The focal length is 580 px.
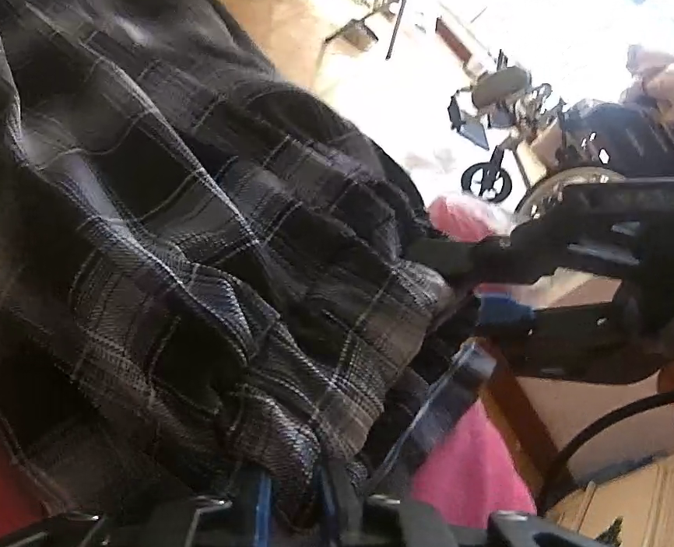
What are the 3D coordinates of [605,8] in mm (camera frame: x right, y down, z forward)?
(1333, -1326, 2456)

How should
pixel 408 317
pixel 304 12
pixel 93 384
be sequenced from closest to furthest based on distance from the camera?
1. pixel 93 384
2. pixel 408 317
3. pixel 304 12

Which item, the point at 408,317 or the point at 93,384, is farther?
the point at 408,317

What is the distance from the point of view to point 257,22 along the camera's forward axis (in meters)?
1.643

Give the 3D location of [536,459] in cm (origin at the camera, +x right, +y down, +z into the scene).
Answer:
(47.9, 43.0, 127.8)

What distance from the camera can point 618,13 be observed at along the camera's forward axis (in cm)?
242.9

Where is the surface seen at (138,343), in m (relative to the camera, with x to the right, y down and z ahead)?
(-0.053, 0.018, 0.148)

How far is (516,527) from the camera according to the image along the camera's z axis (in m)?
0.085

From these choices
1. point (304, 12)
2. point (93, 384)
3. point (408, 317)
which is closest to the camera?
point (93, 384)

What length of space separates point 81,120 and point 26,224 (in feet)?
0.185

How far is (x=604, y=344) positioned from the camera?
0.232 meters

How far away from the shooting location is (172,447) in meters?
0.140

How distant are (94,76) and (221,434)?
0.451 feet

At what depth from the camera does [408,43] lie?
247.2cm

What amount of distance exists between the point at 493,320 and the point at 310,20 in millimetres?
1900

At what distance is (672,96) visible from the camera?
127.0 centimetres

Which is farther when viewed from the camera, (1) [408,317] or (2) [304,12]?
(2) [304,12]

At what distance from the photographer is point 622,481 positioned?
1001 mm

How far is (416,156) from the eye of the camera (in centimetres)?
182.8

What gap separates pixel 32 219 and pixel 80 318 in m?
0.032

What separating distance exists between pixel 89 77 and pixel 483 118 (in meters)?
1.870

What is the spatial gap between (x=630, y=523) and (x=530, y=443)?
1.479 ft
